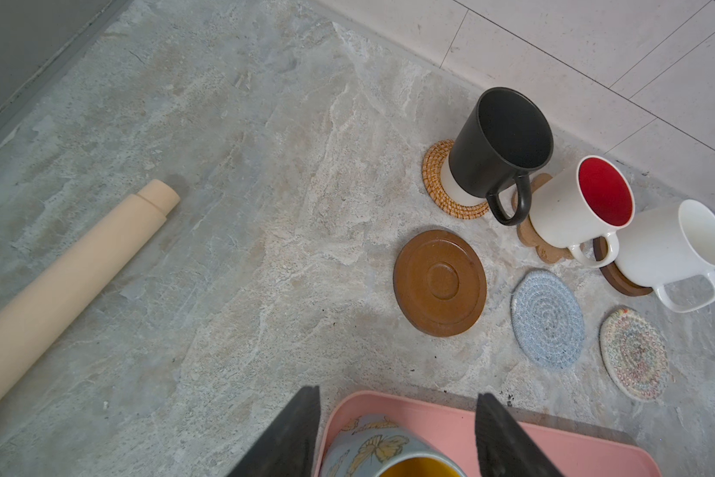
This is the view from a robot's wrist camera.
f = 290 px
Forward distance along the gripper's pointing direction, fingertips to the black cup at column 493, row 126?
0.279 m.

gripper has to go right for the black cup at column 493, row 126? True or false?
True.

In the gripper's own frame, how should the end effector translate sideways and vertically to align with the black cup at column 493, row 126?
0.112 m right / 0.042 m up.

